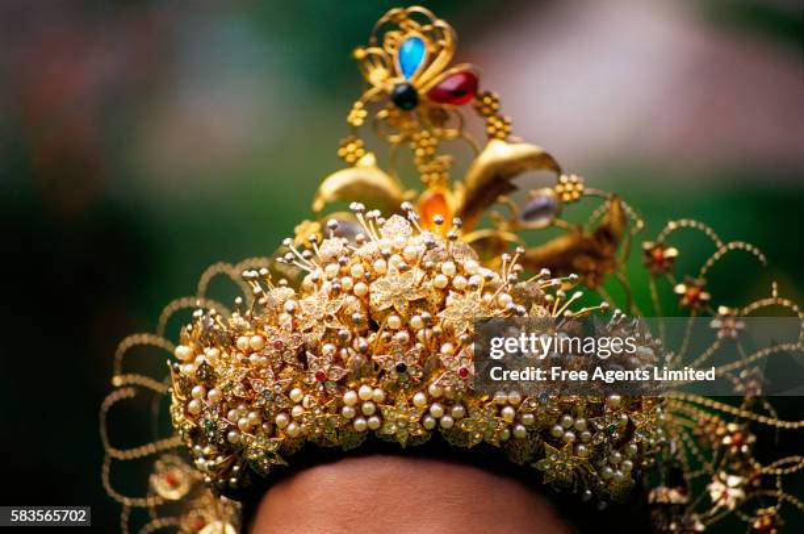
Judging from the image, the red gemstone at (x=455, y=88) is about 2.0 cm long.
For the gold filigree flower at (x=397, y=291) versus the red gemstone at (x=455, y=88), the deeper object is the red gemstone.
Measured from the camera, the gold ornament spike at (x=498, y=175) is 62.6 cm away.
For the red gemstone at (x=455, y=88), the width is 1.3 cm.
